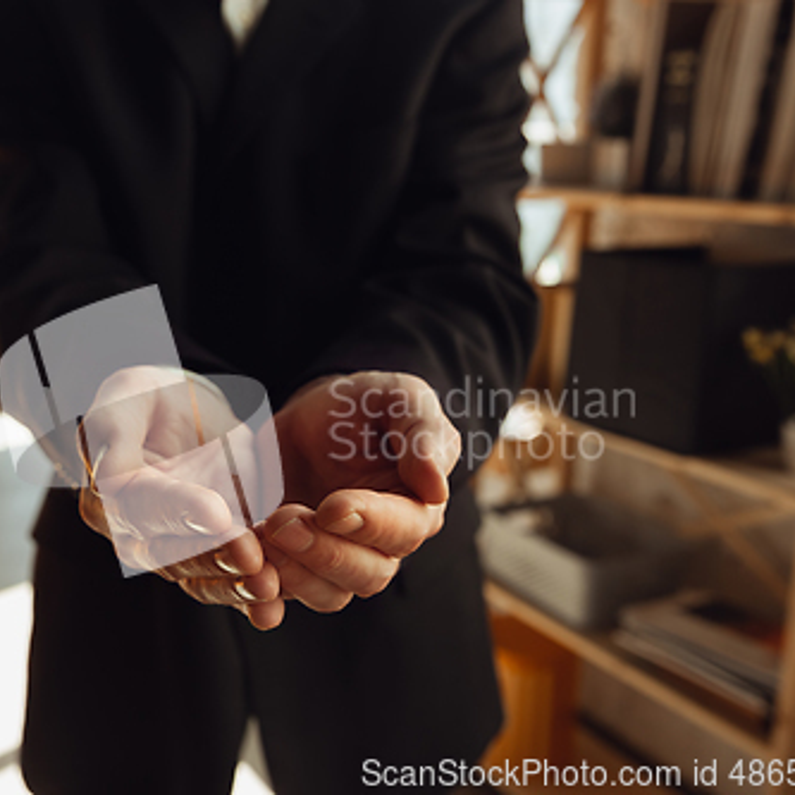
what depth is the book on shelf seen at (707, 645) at 1.60 m
